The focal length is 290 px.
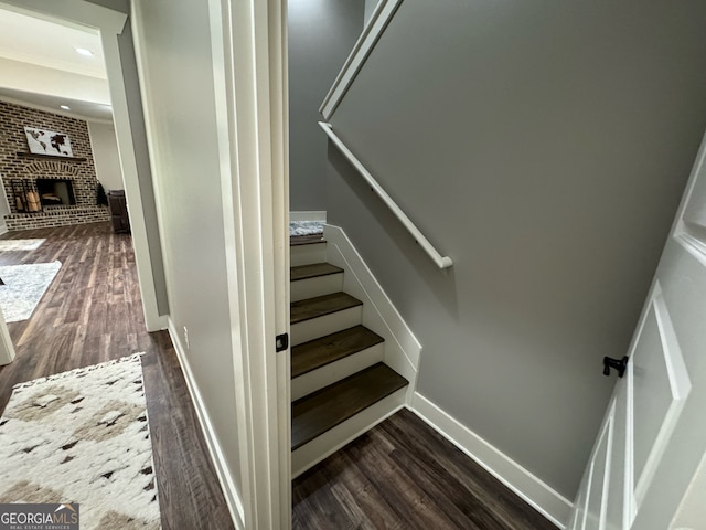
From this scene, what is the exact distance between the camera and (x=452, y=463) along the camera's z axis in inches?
55.9

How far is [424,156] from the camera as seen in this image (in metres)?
1.47

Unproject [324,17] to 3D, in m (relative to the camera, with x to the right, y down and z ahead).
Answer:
(-0.26, -2.30, 2.67)

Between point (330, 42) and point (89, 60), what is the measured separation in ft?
13.9

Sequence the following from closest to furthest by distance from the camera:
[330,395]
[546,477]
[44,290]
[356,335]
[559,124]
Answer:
[559,124]
[546,477]
[330,395]
[356,335]
[44,290]

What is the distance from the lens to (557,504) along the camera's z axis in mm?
1191

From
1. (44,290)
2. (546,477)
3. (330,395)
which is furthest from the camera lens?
(44,290)

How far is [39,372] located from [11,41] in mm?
4822

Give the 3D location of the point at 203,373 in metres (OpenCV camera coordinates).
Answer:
(-0.73, 0.53, 1.40)

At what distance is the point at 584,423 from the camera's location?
42.8 inches

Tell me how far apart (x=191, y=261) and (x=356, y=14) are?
300cm

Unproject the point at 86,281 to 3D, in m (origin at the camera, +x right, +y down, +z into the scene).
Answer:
(-3.14, 0.19, 3.40)

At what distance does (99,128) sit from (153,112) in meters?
7.71

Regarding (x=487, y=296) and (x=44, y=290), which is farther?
(x=44, y=290)

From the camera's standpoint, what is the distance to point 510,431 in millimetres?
1312

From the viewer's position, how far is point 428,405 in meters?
1.65

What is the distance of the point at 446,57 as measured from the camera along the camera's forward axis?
131cm

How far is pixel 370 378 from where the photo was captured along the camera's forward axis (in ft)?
5.76

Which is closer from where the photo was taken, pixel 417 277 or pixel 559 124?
pixel 559 124

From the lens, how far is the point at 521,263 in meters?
1.19

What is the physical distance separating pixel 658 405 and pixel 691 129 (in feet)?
2.72

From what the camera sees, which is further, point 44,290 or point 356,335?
point 44,290

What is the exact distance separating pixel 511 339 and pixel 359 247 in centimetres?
106
